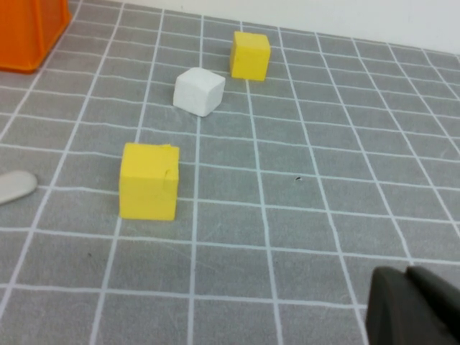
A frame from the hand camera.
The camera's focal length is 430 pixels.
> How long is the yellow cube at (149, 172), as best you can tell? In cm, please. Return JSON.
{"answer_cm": 4.7}
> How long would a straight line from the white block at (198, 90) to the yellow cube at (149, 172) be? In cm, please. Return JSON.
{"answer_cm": 12.8}
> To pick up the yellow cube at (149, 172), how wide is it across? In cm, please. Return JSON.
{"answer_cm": 3.4}
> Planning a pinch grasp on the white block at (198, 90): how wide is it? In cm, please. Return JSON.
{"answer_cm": 4.4}
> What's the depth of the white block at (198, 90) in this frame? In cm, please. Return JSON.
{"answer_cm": 36.6}
